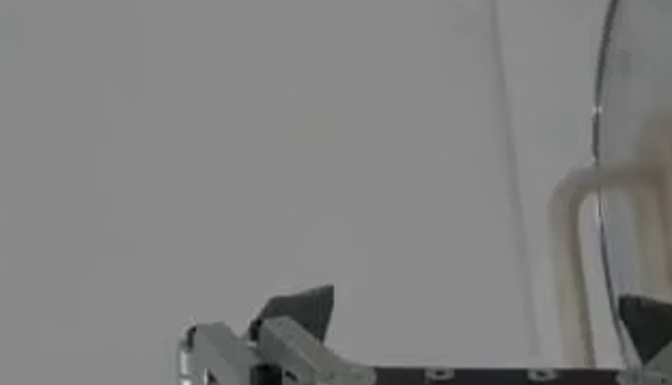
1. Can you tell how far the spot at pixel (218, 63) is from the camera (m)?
about 0.592m
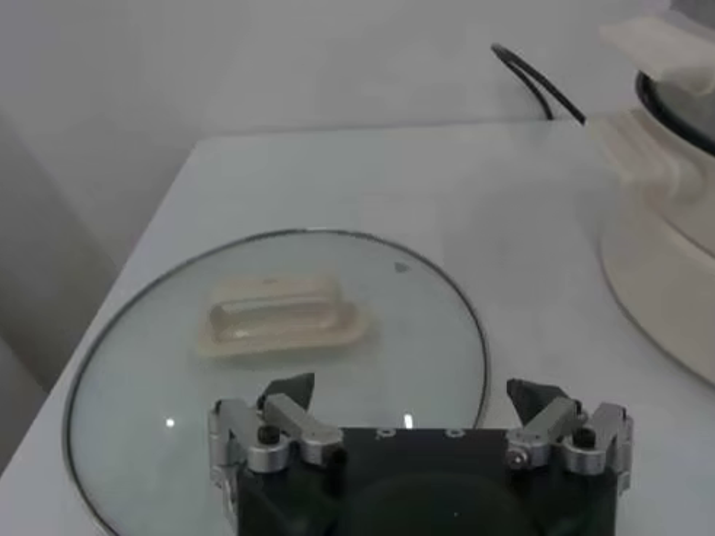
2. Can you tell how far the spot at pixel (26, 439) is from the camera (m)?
about 0.305m
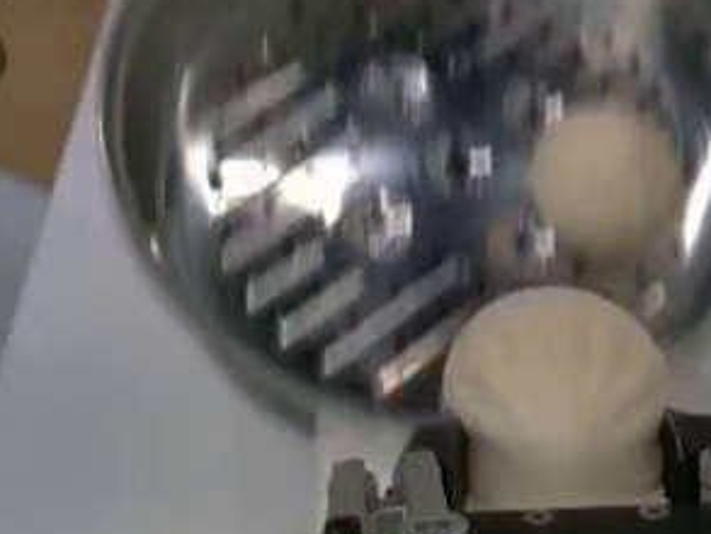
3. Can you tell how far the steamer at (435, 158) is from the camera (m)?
about 0.409m
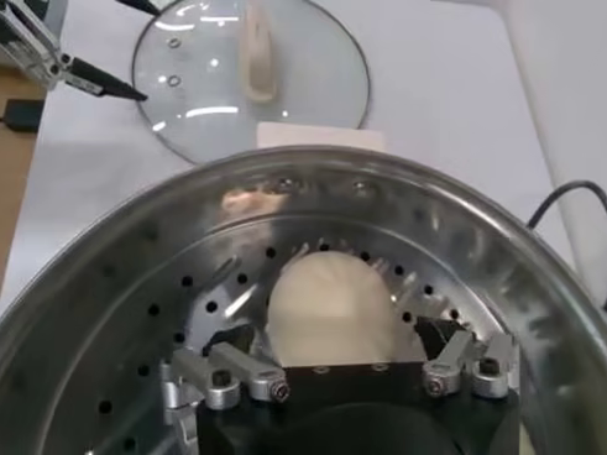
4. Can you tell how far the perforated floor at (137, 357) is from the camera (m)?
about 0.227m
